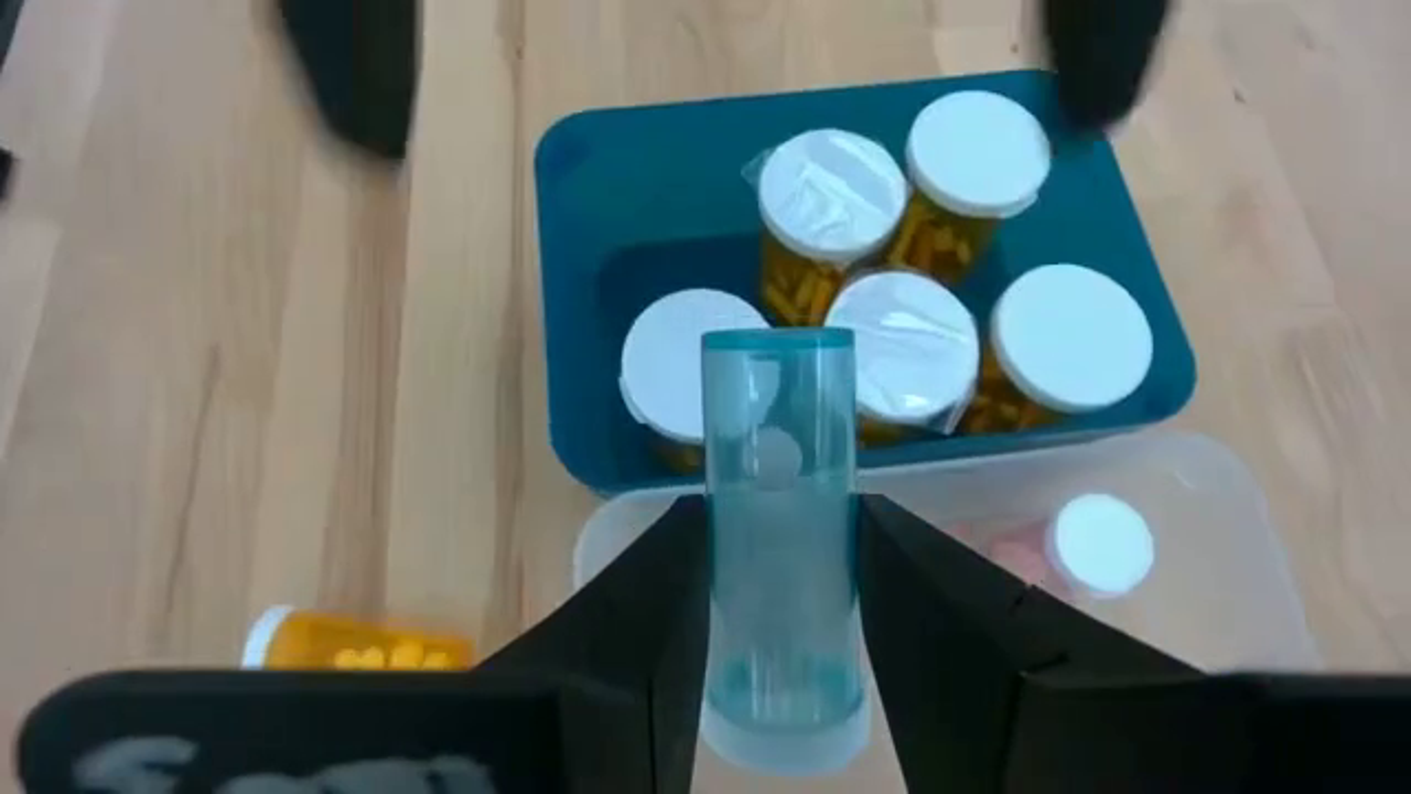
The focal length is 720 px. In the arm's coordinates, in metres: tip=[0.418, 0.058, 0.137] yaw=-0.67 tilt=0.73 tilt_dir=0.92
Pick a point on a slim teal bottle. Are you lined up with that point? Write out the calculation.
Slim teal bottle: at (777, 442)
Spot straight below the gripper: (777, 520)
Gap right in the image ≈ -0.001 m
Gap up in the image ≈ 0.008 m
Image right, in the arm's axes = (cos(yaw), sin(yaw)) = (cos(-0.67), sin(-0.67)) = (0.784, -0.621)
Image up, in the arm's axes = (-sin(yaw), cos(yaw)) = (0.621, 0.784)
Move = gap right * image right + gap up * image up = -0.001 * (0.784, -0.621) + 0.008 * (0.621, 0.784) = (0.004, 0.007) m
Goal = tip + move = (0.418, 0.058) + (0.004, 0.007) = (0.422, 0.065) m
Length of the move = sqrt(0.004^2 + 0.007^2) = 0.008 m
Lined up (within 0.02 m)? 0.008 < 0.02, so yes
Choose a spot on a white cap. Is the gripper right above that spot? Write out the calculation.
White cap: at (1096, 543)
Spot straight below the gripper: (777, 520)
Gap right in the image ≈ 0.091 m
Gap up in the image ≈ 0.011 m (measured in the arm's xy plane; from this camera angle, the point appears below the landing spot)
Image right, in the arm's axes = (cos(yaw), sin(yaw)) = (cos(-0.67), sin(-0.67)) = (0.784, -0.621)
Image up, in the arm's axes = (-sin(yaw), cos(yaw)) = (0.621, 0.784)
Move = gap right * image right + gap up * image up = 0.091 * (0.784, -0.621) + 0.011 * (0.621, 0.784) = (0.078, -0.048) m
Goal = tip + move = (0.418, 0.058) + (0.078, -0.048) = (0.496, 0.010) m
Length of the move = sqrt(0.078^2 + (-0.048)^2) = 0.092 m
Lined up (within 0.02 m)? 0.092 >= 0.02, so no
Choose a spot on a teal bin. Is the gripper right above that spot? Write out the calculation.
Teal bin: at (569, 177)
Spot straight below the gripper: (777, 520)
Gap right in the image ≈ -0.059 m
Gap up in the image ≈ 0.133 m
Image right, in the arm's axes = (cos(yaw), sin(yaw)) = (cos(-0.67), sin(-0.67)) = (0.784, -0.621)
Image up, in the arm's axes = (-sin(yaw), cos(yaw)) = (0.621, 0.784)
Move = gap right * image right + gap up * image up = -0.059 * (0.784, -0.621) + 0.133 * (0.621, 0.784) = (0.036, 0.141) m
Goal = tip + move = (0.418, 0.058) + (0.036, 0.141) = (0.454, 0.199) m
Length of the move = sqrt(0.036^2 + 0.141^2) = 0.146 m
Lined up (within 0.02 m)? 0.146 >= 0.02, so no
